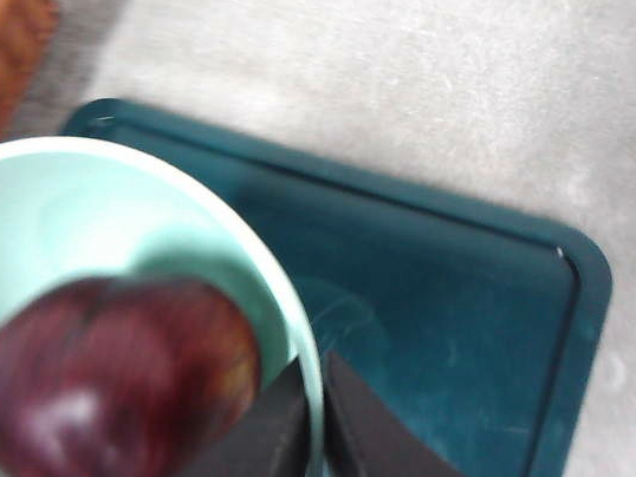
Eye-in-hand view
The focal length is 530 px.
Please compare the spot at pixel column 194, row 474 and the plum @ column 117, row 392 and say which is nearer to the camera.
spot at pixel column 194, row 474
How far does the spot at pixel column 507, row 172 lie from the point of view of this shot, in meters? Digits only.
0.239
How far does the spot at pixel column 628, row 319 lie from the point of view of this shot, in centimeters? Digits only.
22.0
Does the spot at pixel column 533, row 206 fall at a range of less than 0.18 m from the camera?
No.
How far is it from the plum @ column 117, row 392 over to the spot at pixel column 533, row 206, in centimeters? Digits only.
19.1
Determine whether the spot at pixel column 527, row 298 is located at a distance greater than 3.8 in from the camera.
Yes.
